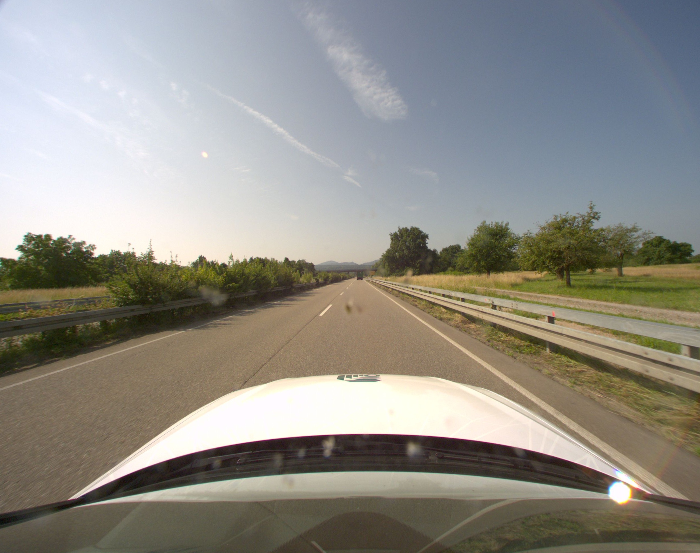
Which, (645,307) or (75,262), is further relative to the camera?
(75,262)

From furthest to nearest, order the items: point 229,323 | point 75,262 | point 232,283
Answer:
point 75,262
point 232,283
point 229,323

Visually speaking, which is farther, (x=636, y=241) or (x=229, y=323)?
(x=636, y=241)

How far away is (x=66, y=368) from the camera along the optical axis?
4.61 m

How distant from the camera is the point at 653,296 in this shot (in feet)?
41.8

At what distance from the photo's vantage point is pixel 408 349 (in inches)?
218

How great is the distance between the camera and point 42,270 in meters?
40.9

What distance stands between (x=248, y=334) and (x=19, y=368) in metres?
4.17

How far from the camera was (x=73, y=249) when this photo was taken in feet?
140

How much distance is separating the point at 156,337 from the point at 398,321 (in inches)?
278

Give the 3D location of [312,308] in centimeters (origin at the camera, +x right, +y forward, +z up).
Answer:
(-216, 1324, -167)

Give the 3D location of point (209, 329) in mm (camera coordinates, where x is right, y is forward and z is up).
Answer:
(-4469, 8071, -1655)

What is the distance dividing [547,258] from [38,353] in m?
24.2

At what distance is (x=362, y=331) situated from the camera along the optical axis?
293 inches

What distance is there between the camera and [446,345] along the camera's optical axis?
565 cm

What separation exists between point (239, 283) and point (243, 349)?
9091mm

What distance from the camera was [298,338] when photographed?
6596 mm

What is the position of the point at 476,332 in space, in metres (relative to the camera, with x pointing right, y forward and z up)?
(3.41, 7.36, -1.59)

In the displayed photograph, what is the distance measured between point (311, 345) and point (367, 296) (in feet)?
47.6

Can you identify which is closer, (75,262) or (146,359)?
(146,359)

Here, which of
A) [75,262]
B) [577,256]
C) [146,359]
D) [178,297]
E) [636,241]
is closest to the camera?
[146,359]

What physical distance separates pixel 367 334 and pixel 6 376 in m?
6.89

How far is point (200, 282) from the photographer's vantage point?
11682 mm
